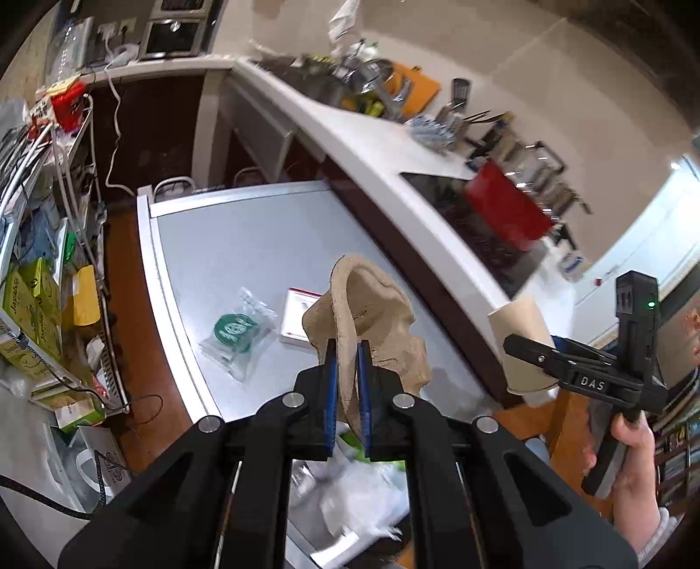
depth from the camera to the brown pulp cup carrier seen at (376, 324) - 17 centimeters
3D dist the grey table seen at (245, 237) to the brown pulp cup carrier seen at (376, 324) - 29 centimeters
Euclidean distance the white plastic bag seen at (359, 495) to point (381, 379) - 20 centimeters
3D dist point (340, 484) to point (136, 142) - 142 centimeters
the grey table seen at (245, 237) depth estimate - 38 centimeters
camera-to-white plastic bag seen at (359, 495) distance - 20 centimeters
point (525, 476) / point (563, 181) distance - 50 centimeters
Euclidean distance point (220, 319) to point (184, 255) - 13 centimeters
